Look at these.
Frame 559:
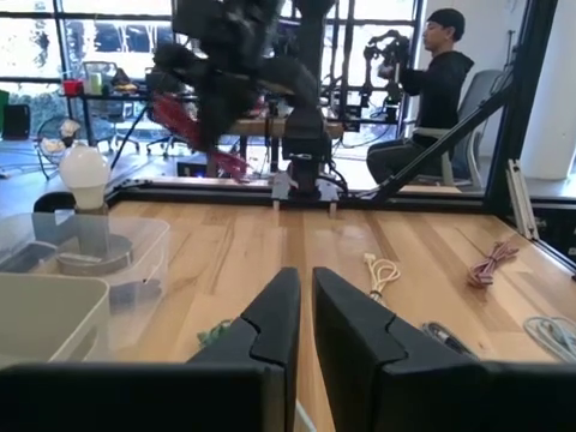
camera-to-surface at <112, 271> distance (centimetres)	48
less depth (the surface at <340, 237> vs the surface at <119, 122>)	surface at <340, 237>
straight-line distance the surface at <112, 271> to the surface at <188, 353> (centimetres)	19
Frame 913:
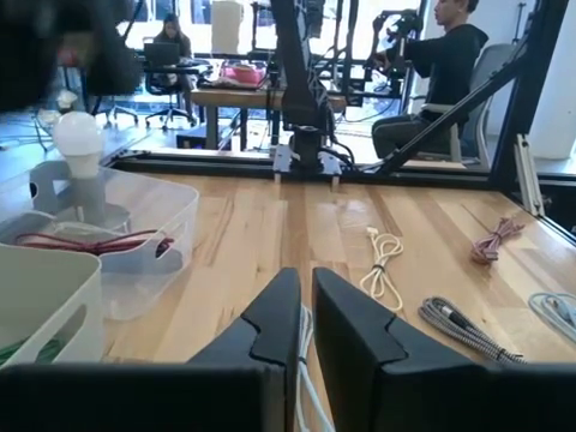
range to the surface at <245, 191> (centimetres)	67
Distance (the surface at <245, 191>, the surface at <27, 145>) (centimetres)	403
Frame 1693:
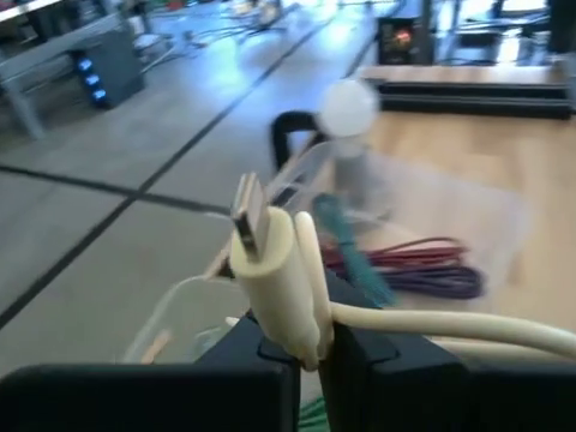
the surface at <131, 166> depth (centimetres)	240
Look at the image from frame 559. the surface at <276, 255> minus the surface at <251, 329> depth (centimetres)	48
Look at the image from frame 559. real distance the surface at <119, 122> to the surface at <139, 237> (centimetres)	377
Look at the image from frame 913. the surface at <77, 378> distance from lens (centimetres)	3
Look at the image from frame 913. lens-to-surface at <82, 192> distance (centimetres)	46
